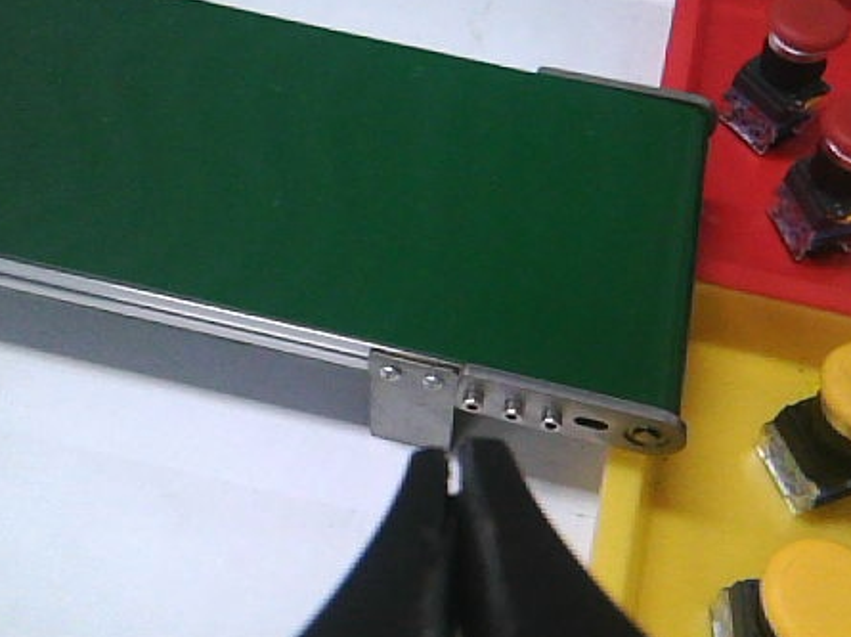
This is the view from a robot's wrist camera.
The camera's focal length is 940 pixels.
> From the wrist camera's view, which side of the red-capped button at <809, 20> faces toward the gripper: left or right?
left
> Subtracting the camera distance of the yellow button at <823, 593> from that of the red-capped button at <809, 20>, is the result positive or negative?
positive
